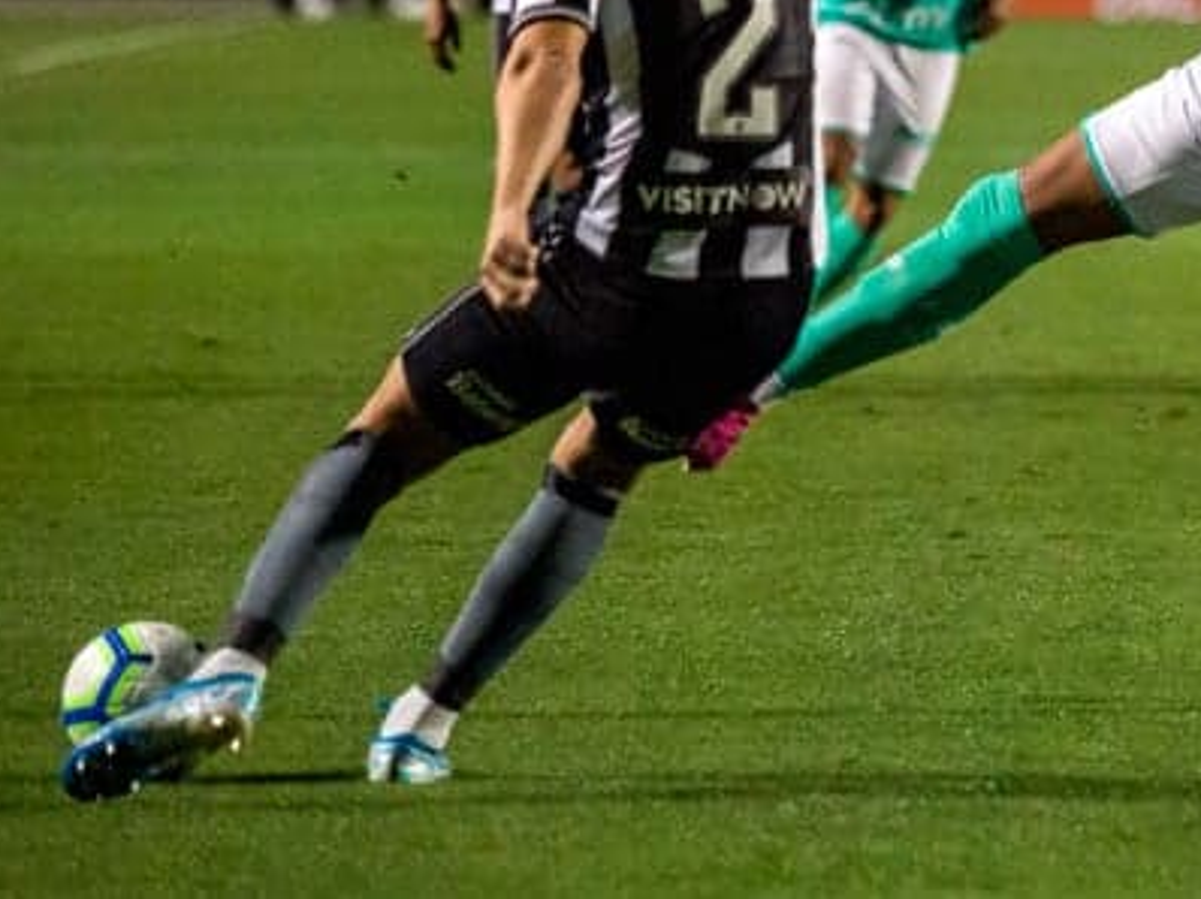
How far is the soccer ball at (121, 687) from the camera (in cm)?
1210.9
